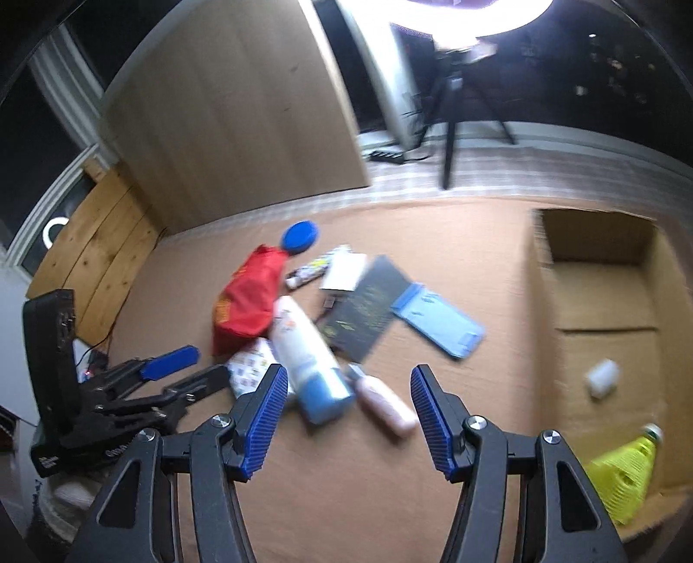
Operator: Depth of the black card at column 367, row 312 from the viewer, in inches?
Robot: 9.7 inches
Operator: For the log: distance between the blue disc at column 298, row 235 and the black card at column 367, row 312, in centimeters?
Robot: 16.2 centimeters
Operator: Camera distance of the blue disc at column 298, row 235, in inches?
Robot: 13.6 inches
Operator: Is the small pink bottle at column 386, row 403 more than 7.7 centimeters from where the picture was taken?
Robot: yes
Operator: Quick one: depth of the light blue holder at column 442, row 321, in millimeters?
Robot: 223 millimeters
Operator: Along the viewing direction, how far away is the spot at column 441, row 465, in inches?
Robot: 2.7 inches
